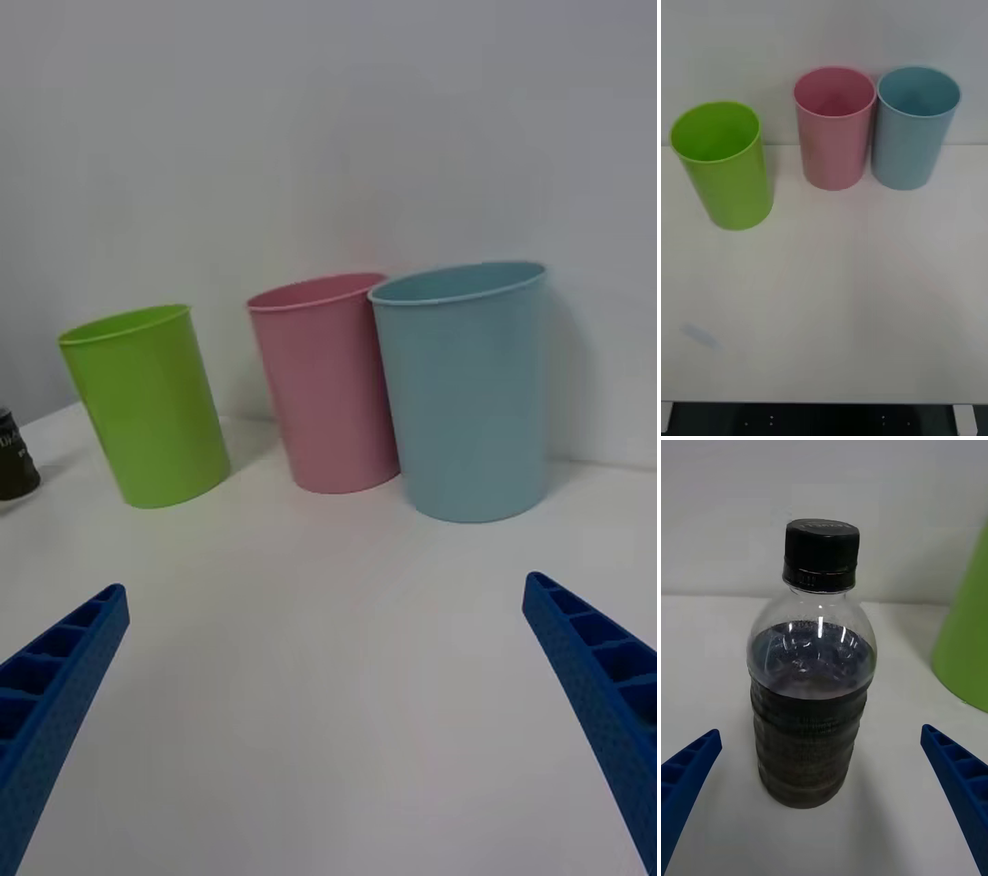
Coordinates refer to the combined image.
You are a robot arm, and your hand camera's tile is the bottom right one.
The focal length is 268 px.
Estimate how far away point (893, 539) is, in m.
0.419
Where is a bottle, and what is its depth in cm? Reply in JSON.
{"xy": [811, 695], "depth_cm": 12.3}
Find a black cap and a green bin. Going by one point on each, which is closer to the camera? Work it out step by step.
Black cap: pixel (821, 544), depth ≈ 9.9 cm
Green bin: pixel (965, 644), depth ≈ 28.1 cm
Depths: 9.9 < 28.1
Closer: black cap
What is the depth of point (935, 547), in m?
0.431
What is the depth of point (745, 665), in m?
0.316
